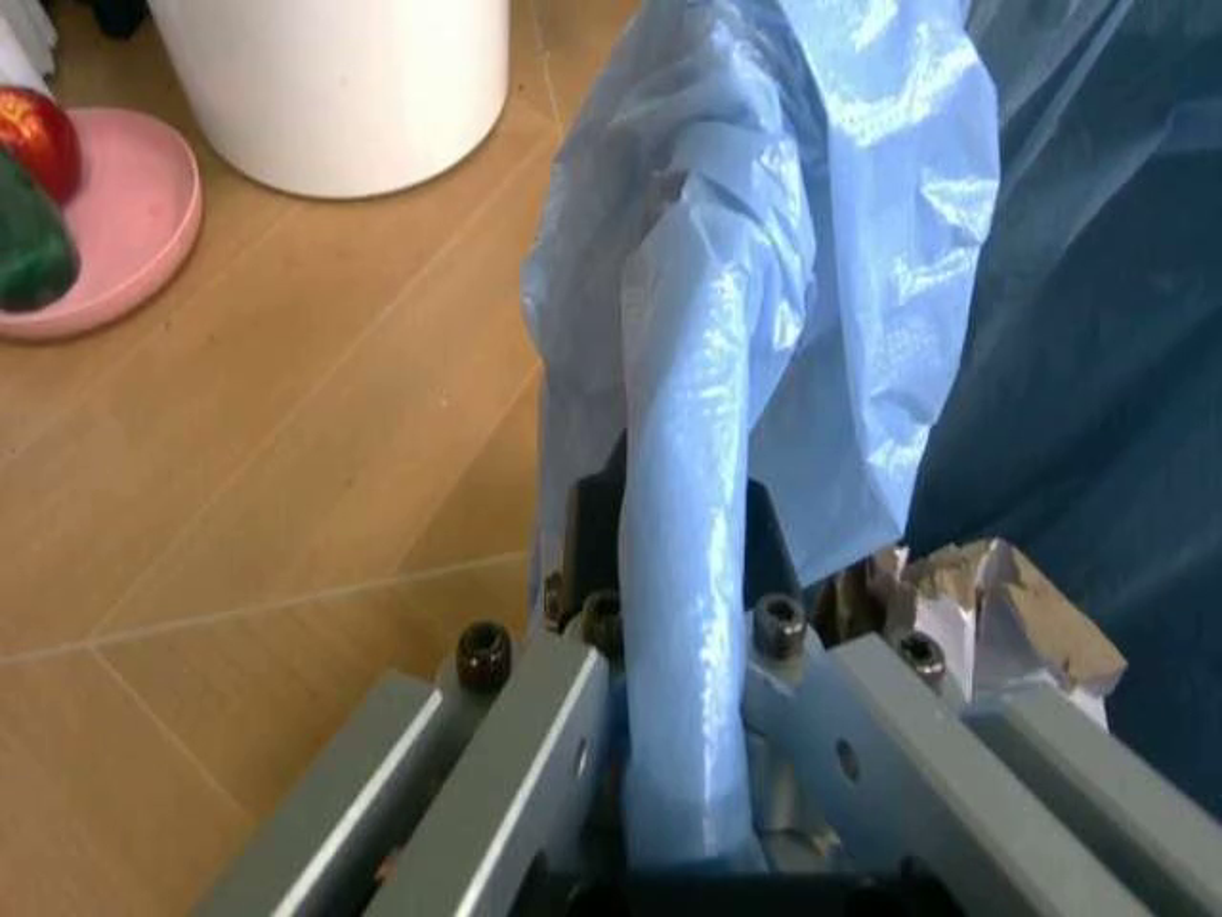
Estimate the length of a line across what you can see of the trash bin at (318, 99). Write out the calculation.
True span: about 29.5 cm
Opposite edges: (189, 99), (503, 99)
Span in pixels = 503 - 189 = 314 px
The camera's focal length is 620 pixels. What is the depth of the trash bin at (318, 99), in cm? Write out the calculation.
Depth = focal length * true span / span in pixels = 620 * 29.5 / 314 = 58.2 cm
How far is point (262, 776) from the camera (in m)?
0.390
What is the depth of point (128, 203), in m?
0.563
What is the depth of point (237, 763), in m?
0.392
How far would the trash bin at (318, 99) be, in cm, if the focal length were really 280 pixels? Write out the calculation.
Depth = focal length * true span / span in pixels = 280 * 29.5 / 314 = 26.3 cm
